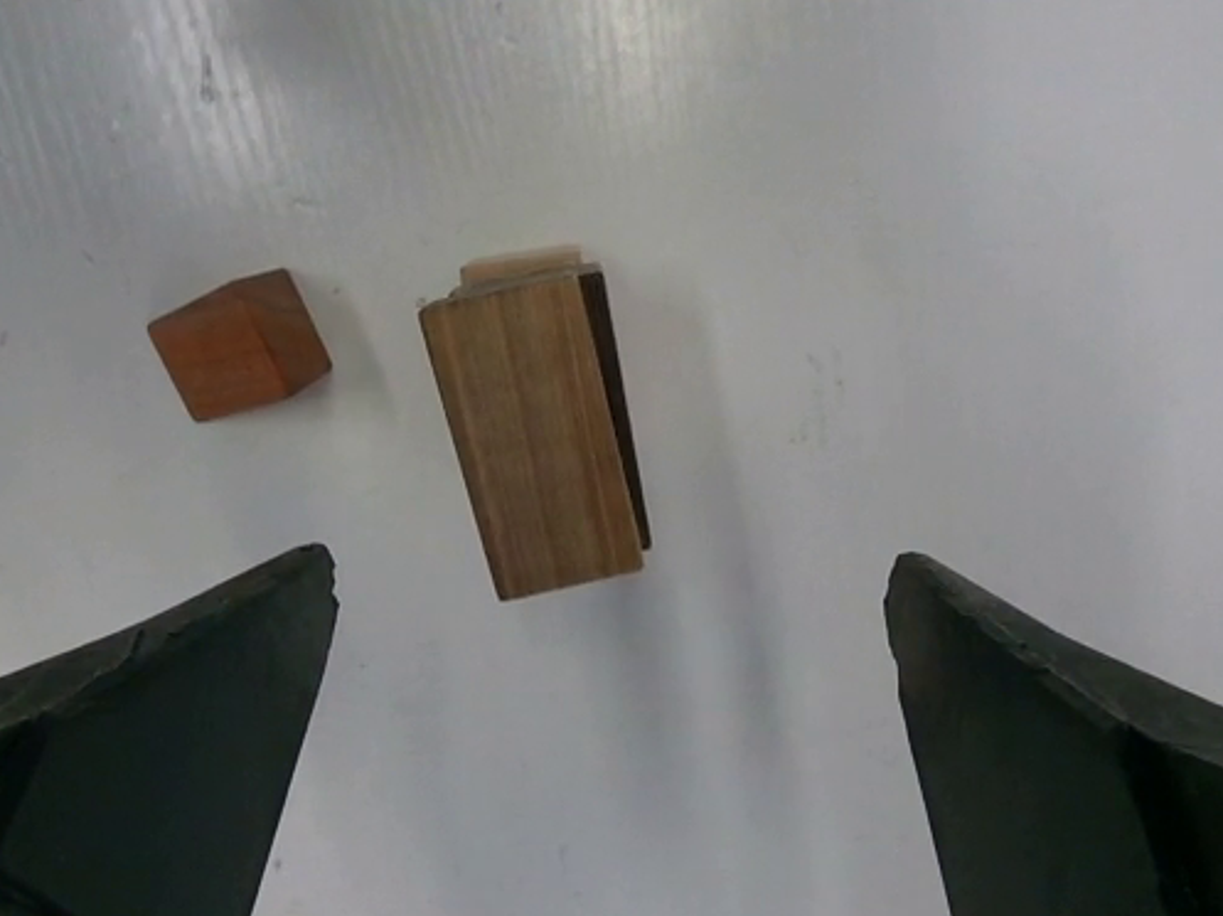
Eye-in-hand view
Edge to edge, the brown block near (242,345) spans 2.8 cm.
The brown block near (242,345) sits 22.8 cm from the camera.
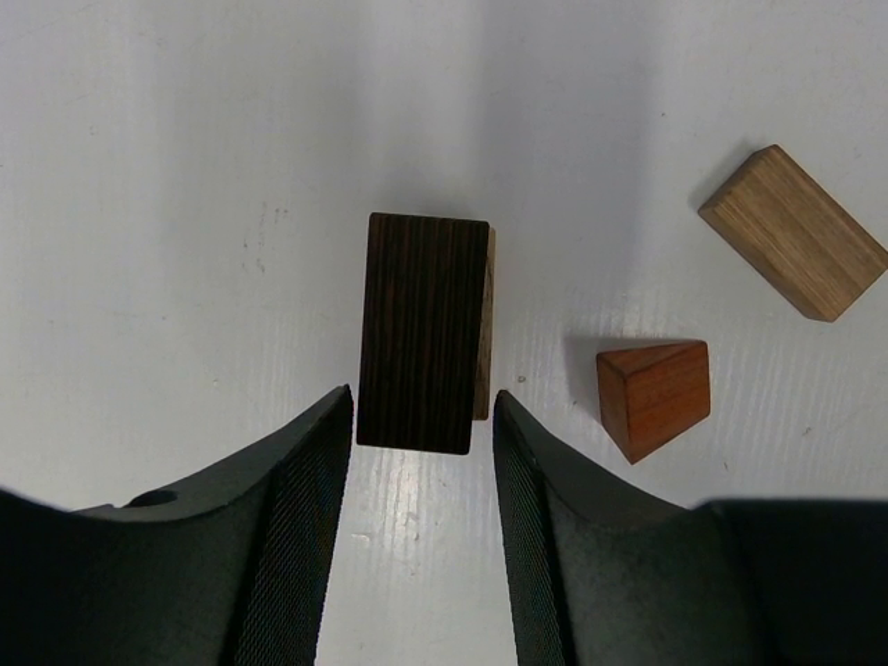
Edge to edge, the dark block near (423,297) spans 2.8 cm.
The reddish-brown wooden block near (652,387) sits 17.8 cm from the camera.
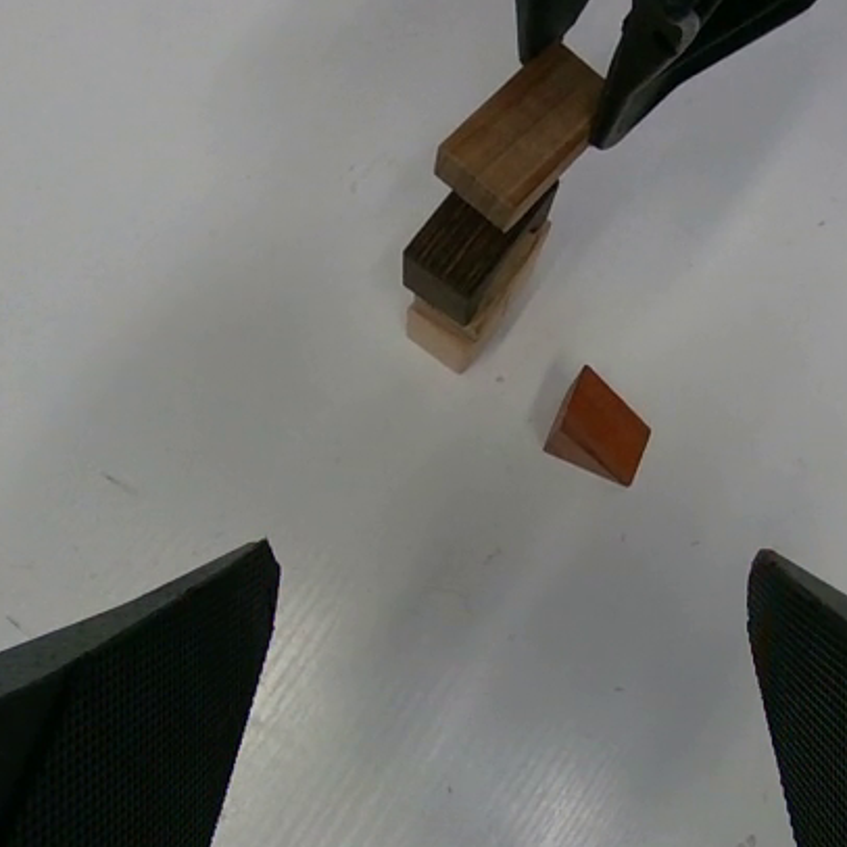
The brown block near (516,144) sits 25.0 cm from the camera.
